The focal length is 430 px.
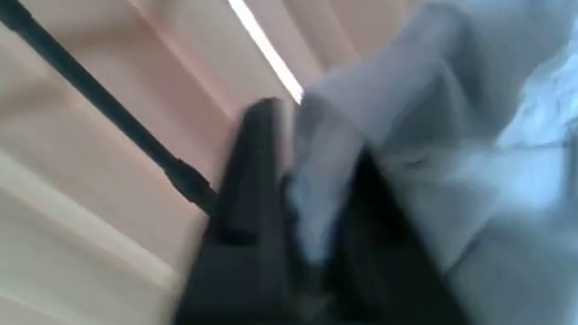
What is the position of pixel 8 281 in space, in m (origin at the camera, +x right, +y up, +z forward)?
(-0.518, -0.219, 0.763)

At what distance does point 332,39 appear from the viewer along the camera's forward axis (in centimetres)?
63.9

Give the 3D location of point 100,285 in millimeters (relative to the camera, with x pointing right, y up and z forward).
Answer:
(-383, -247, 853)

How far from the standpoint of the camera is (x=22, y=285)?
2.567ft

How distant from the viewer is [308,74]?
653 mm

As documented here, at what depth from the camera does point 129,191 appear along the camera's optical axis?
0.73 m

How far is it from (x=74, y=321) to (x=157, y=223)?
327mm

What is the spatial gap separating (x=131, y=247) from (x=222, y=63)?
16.34 inches

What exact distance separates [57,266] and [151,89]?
16.28 inches

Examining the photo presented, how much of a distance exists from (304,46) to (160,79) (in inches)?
8.66

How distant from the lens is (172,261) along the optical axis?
34.63 inches

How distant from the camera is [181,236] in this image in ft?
2.77

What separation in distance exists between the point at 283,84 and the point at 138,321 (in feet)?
2.19

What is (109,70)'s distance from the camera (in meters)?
0.58

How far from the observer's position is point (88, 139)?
64.3 cm

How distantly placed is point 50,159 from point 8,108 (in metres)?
0.10

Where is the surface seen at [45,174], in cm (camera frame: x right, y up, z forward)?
(-38.5, -1.9, 64.9)

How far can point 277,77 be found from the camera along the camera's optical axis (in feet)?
2.13
